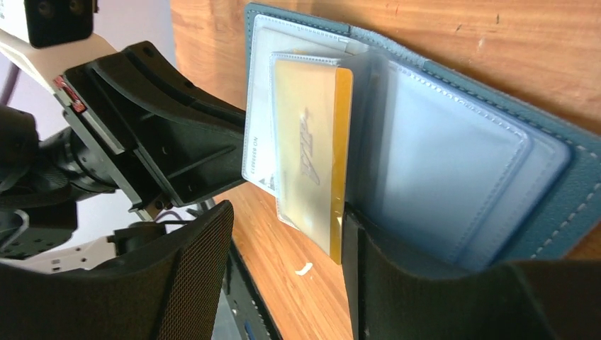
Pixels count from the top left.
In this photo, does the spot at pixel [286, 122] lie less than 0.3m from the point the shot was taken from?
yep
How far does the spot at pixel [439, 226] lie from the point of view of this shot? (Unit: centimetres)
9.8cm or so.
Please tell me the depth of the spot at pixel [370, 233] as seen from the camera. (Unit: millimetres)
It's 99mm away.
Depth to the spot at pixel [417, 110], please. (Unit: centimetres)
Roughly 10.0cm from the viewpoint.
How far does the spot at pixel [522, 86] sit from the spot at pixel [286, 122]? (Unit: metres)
Roughly 0.091m in a straight line.
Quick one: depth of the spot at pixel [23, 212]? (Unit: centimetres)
Roughly 23.2cm.
